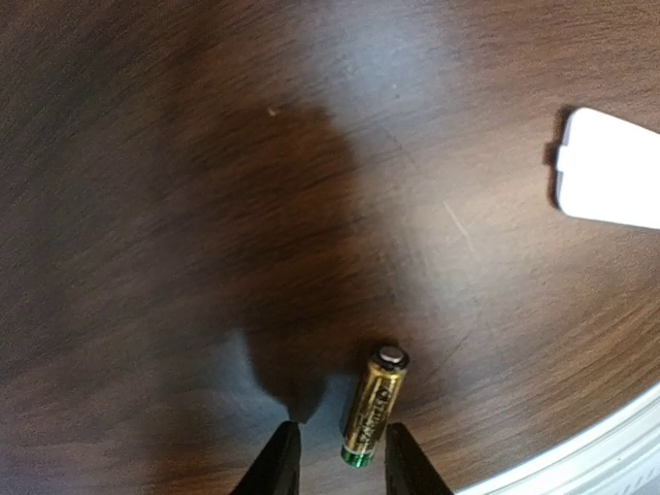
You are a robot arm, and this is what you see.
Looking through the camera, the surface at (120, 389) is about 0.10 meters away.
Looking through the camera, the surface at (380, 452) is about 0.11 meters away.
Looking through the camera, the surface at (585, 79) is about 0.07 meters away.
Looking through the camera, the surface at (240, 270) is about 0.08 meters away.
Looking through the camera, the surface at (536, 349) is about 0.09 meters away.
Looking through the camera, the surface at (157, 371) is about 0.09 meters away.
